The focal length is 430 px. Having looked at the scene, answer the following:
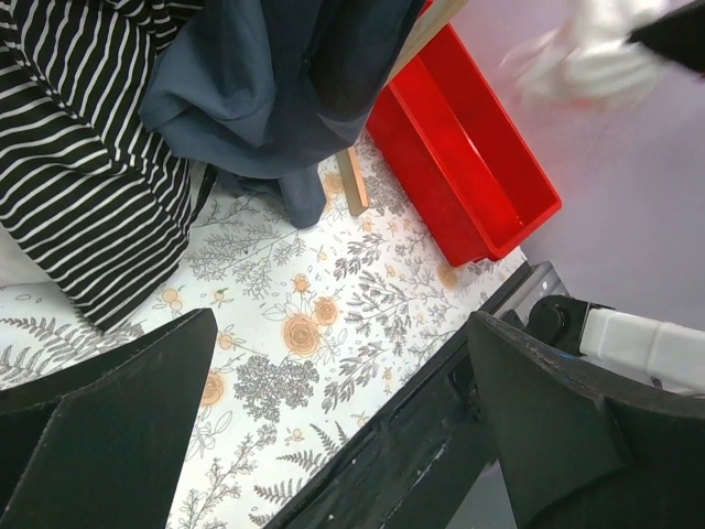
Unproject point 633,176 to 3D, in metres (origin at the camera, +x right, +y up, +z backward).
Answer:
(0.454, 0.143, -0.668)

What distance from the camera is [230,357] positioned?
37.0 cm

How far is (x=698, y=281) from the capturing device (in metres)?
0.664

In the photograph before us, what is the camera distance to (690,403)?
0.072 m

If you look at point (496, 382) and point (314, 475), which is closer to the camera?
point (496, 382)

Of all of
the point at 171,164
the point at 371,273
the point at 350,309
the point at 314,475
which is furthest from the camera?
the point at 371,273

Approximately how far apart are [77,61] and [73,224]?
0.330 feet

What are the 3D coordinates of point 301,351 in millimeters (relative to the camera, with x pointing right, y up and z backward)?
(-41, -79, -413)

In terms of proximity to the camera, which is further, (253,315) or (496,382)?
(253,315)

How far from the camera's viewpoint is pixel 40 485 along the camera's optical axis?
0.066 meters

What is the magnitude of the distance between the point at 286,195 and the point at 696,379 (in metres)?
0.423

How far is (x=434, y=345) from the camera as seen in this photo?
52.8 cm

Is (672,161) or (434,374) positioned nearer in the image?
(434,374)

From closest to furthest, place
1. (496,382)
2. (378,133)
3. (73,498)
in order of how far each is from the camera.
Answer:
(73,498)
(496,382)
(378,133)

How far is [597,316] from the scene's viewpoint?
468 mm

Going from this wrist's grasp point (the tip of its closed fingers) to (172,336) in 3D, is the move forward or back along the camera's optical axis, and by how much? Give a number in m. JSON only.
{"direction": "back", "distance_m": 0.034}

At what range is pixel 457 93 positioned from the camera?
0.776 m

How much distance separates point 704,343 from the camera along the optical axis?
39.4cm

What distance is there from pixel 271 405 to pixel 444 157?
0.508 metres

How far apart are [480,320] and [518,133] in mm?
700

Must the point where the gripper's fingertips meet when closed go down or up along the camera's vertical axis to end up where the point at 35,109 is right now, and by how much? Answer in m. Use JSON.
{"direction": "up", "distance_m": 0.106}

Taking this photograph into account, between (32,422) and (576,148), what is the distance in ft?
2.633

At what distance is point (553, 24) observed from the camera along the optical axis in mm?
665

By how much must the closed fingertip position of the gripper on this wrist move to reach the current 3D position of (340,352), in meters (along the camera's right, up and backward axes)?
(-0.002, -0.067, -0.291)

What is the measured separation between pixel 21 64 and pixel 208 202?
8.05 inches

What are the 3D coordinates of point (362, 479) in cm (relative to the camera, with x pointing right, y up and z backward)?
(1.8, -19.7, -40.2)

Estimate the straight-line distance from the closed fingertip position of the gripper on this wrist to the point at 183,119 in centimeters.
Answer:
23.0
